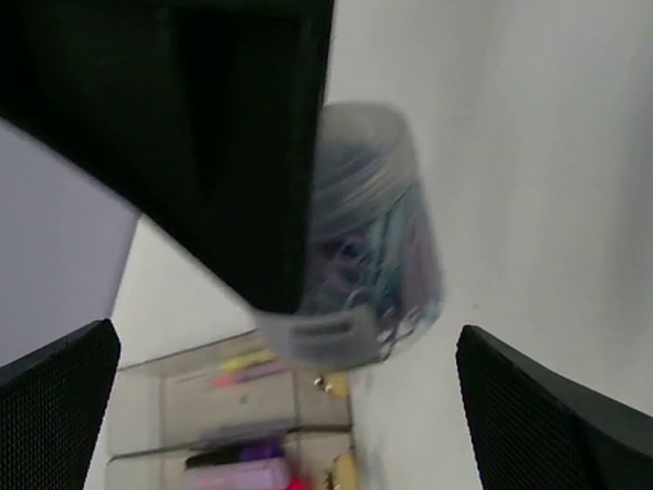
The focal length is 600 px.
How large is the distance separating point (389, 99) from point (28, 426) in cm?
44.5

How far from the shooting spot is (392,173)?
0.141 meters

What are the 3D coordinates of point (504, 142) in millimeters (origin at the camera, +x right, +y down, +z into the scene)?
(128, -73, 437)

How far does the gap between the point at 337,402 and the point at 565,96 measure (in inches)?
10.68

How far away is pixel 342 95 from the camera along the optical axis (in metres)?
0.541

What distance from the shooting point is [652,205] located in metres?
0.369

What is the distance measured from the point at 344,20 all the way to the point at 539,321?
0.332 metres

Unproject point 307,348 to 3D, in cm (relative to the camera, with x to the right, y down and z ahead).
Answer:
(-0.5, 2.6, 15.0)

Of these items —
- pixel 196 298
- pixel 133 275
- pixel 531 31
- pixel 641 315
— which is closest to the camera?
pixel 641 315

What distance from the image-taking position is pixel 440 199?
1.499ft

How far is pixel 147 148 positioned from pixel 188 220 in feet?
0.058

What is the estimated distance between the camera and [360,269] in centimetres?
14.1

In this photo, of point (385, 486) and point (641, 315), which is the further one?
point (385, 486)

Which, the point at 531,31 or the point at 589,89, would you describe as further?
the point at 531,31

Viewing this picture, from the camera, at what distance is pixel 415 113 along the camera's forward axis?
488 mm

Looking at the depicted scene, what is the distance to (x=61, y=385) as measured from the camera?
117 mm

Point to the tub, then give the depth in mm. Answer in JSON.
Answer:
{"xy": [374, 237], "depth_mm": 140}

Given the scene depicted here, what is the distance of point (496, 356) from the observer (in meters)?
0.123
